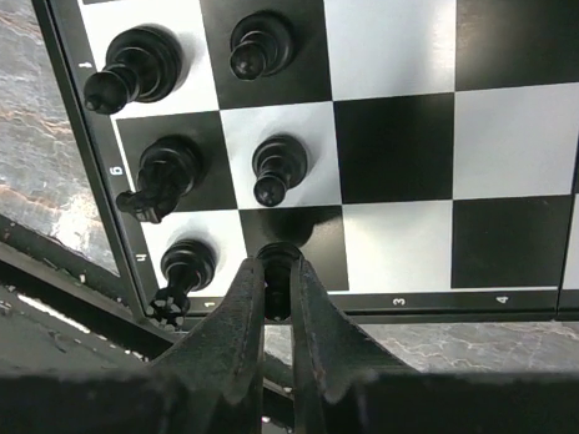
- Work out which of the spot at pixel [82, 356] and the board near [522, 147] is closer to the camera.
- Closer: the board near [522, 147]
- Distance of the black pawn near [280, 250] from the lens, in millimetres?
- 157 millimetres or so.
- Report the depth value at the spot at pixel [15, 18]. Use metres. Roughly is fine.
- I'd say 0.16 metres.
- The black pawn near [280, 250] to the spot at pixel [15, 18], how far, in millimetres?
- My estimate is 108 millimetres.
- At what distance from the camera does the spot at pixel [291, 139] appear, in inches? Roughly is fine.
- Close to 6 inches.
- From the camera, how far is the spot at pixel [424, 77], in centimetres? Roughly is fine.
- Roughly 14 centimetres.
